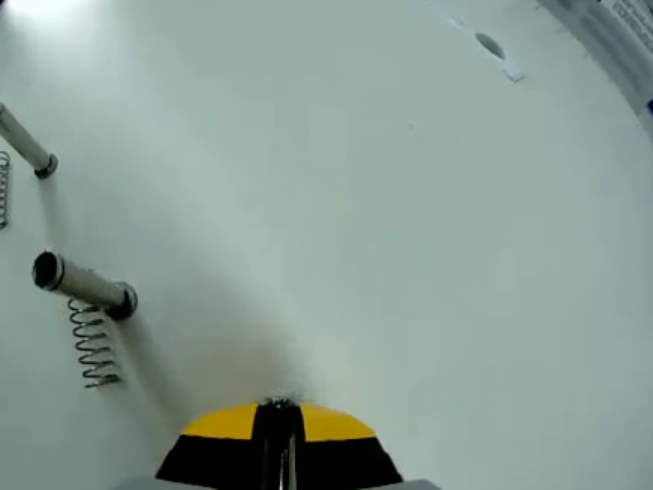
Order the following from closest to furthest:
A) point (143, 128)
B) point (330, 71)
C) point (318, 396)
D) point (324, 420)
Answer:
1. point (324, 420)
2. point (318, 396)
3. point (143, 128)
4. point (330, 71)

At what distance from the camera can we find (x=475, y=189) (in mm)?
175

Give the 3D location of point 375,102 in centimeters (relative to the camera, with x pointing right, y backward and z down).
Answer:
(3.2, -18.0, -8.7)

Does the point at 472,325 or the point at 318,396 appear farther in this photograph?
the point at 472,325

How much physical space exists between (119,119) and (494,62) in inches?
12.74

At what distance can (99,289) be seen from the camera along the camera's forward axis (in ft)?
0.288

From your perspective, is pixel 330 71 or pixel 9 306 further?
pixel 330 71

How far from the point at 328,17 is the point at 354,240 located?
192 mm

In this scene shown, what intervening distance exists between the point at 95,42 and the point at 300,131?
19.3 cm

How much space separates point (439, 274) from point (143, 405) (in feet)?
0.490

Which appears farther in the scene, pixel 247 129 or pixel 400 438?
pixel 247 129

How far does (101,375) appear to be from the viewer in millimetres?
102

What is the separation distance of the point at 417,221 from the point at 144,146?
147 mm

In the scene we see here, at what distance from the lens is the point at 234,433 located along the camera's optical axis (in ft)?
0.249

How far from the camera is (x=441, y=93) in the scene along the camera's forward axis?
20.0 centimetres

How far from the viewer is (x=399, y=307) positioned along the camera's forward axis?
5.56 inches

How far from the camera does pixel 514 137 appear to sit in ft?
0.674

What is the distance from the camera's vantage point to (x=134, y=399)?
104 mm

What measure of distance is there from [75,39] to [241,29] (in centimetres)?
15.1

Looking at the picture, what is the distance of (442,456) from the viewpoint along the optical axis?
122 millimetres

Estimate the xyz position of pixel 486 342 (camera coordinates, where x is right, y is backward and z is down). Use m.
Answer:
(0.085, -0.145, 0.049)

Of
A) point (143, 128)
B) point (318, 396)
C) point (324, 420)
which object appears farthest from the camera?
point (143, 128)

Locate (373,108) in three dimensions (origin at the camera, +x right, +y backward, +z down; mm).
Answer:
(30, -178, -82)
